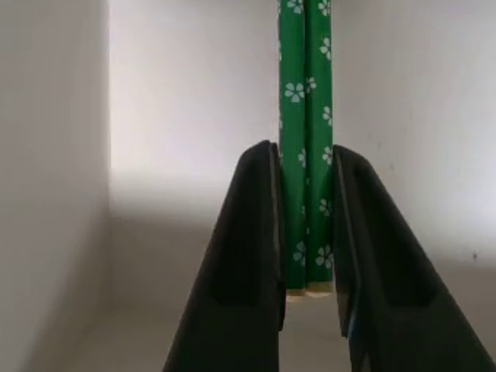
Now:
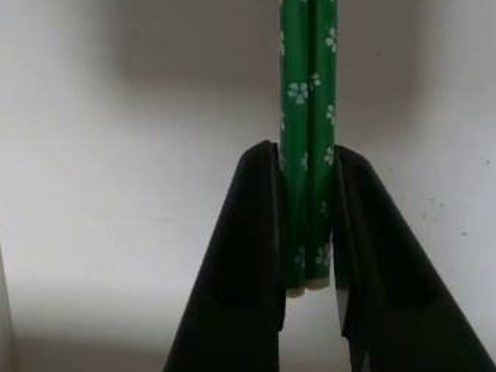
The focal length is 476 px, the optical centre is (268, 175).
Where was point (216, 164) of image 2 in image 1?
[258, 87]
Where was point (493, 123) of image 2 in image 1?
[454, 62]
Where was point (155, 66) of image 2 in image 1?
[220, 14]
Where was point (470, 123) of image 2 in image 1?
[438, 62]
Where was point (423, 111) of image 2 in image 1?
[405, 52]
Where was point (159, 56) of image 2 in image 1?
[223, 7]
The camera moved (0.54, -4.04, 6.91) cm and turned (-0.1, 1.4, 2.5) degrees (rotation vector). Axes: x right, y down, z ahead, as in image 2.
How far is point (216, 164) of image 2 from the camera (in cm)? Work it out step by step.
Same point in image 1: (258, 87)
Lens distortion: small
Corrected for the turn = (258, 87) rotated by (0.1, -1.4, -2.5) degrees = (243, 87)
Shift in y = 87 - 164 = -77 px
Pixels from centre = 87 - 175 = -88 px
Depth = (focal length · move down - pixels from centre · move ahead) / shift = (476 · (-4.04) - (-88) · 6.91) / (-77) = (-1923.04 - (-608.08)) / (-77) = -1314.96 / (-77) = 17.1 cm
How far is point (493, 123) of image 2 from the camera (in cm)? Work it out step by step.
Same point in image 1: (454, 62)
Lens distortion: small
Corrected for the turn = (454, 62) rotated by (0.1, -1.4, -2.5) degrees = (436, 54)
Shift in y = 54 - 123 = -69 px
Pixels from centre = 54 - 175 = -121 px
Depth = (focal length · move down - pixels from centre · move ahead) / shift = (476 · (-4.04) - (-121) · 6.91) / (-69) = (-1923.04 - (-836.11)) / (-69) = -1086.93 / (-69) = 15.8 cm
